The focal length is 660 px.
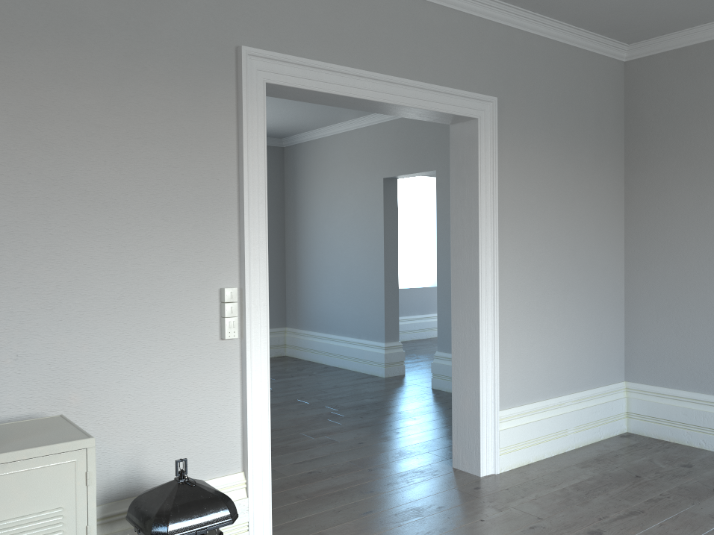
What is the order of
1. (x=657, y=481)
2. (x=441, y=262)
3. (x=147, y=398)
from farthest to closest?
(x=441, y=262) → (x=657, y=481) → (x=147, y=398)

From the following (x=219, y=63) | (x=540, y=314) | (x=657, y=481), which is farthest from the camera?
(x=540, y=314)

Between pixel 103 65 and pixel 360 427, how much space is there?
10.7ft

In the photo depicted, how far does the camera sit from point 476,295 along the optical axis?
150 inches

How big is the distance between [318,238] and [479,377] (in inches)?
170

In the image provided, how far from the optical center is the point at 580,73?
14.4 feet

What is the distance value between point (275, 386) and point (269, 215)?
102 inches

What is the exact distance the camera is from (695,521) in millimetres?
3155

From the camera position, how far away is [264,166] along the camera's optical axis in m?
2.94

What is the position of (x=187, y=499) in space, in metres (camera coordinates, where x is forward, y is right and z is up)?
(2.23, -0.57, -0.78)

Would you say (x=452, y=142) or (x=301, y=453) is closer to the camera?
(x=452, y=142)

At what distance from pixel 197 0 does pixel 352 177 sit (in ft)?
15.0

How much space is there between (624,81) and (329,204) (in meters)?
3.73

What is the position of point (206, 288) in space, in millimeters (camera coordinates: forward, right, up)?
(2793, -633, -88)

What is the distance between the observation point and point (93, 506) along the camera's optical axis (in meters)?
2.02

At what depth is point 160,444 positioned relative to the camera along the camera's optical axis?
2683 millimetres

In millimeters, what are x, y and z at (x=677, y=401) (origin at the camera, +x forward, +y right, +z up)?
(4440, 2162, -901)

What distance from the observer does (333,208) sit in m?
7.60

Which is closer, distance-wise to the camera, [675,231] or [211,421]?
[211,421]

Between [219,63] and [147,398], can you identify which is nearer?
[147,398]

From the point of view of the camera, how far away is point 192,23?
8.99 ft

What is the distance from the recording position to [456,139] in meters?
3.92

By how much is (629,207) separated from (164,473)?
11.9 ft
